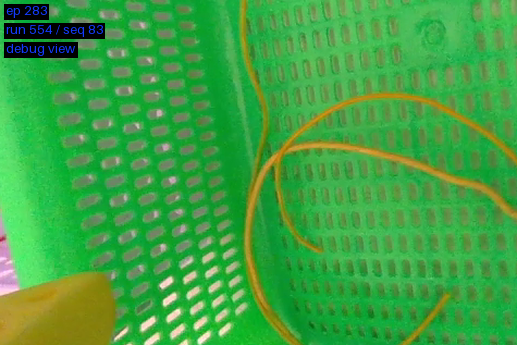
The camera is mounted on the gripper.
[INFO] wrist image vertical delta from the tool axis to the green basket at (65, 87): 2.3 centimetres up.
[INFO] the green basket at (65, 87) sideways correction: 8.4 centimetres left.
